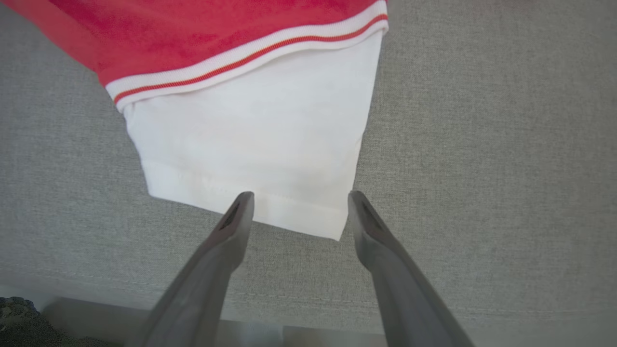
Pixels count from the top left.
<question>How far from the camera would you say point (211,271) is? Answer in millimetres.</question>
<answer>roughly 67 millimeters</answer>
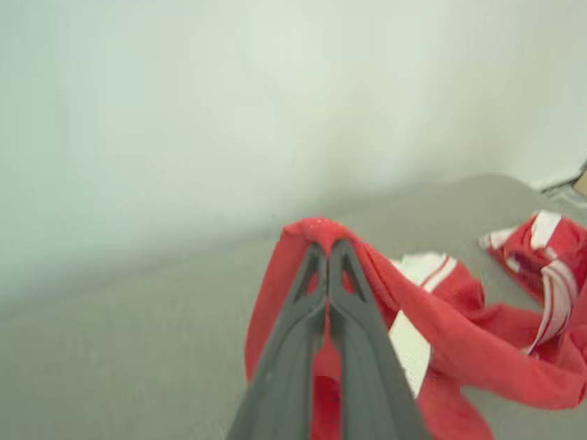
<question>How far from the camera would you say point (121,149) is? Answer in millimetres.</question>
<answer>roughly 359 millimeters</answer>
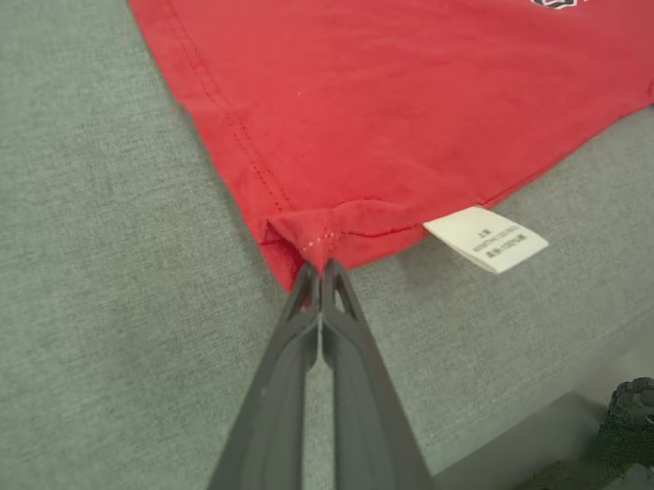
<question>How far from the camera would you say point (502,303) is? Answer in millimetres.</question>
<answer>roughly 143 millimeters</answer>
